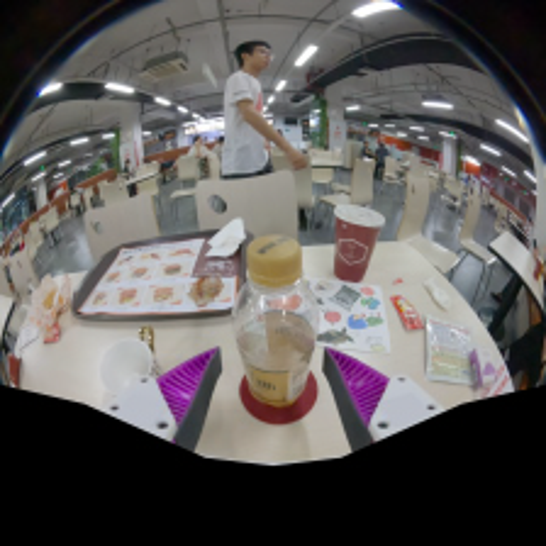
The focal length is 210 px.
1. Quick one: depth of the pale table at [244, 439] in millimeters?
165 mm
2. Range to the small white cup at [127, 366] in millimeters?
191 mm
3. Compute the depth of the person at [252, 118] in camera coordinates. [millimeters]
613 mm
